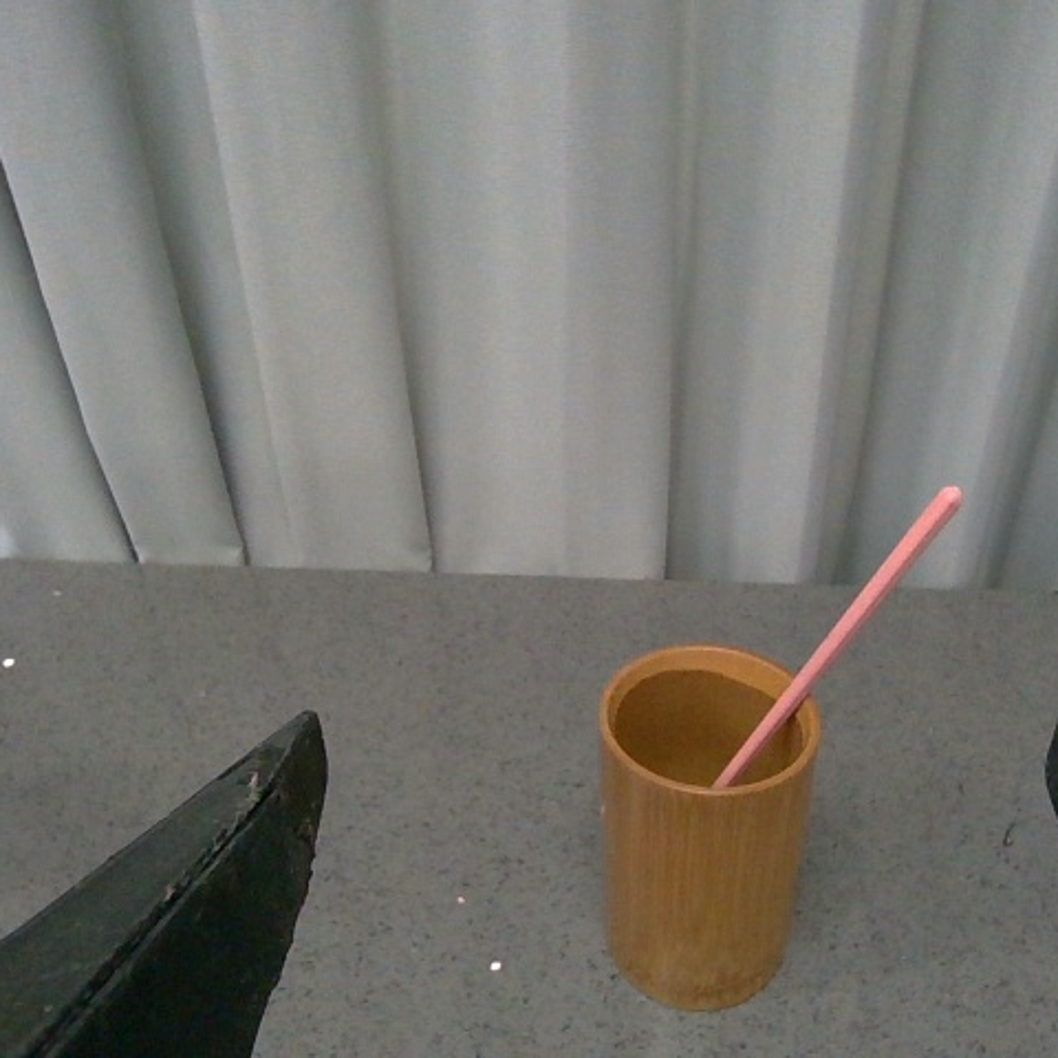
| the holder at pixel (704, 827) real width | 7.5 centimetres |
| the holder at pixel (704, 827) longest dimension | 15.1 centimetres |
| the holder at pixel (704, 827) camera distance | 30.3 centimetres |
